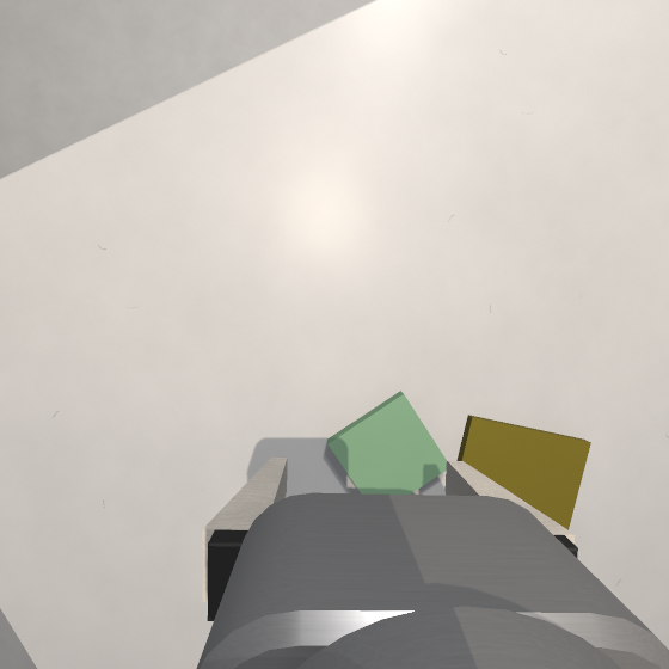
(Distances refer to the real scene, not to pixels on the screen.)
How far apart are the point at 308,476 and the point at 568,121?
0.746ft

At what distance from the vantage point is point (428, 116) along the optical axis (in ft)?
0.591

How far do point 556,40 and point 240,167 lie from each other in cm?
17.2

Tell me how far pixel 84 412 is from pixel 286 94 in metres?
0.187

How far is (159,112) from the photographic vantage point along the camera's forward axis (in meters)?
0.173

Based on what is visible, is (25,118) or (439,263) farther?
(25,118)

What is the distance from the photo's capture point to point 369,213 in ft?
0.595

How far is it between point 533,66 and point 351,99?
9.5cm

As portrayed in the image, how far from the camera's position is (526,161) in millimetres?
184

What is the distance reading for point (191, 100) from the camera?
17.4 cm

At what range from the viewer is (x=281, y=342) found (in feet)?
0.598

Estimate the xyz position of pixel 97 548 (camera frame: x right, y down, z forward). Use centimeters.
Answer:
(-12.1, 11.0, 18.3)

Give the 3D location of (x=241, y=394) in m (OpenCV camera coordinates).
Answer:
(-0.047, 0.031, 0.183)

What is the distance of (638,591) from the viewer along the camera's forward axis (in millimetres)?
201

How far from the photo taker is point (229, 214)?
17.8cm

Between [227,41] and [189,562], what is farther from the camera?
[227,41]

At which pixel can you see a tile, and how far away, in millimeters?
(388, 449), 181 millimeters

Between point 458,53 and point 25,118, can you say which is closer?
point 458,53
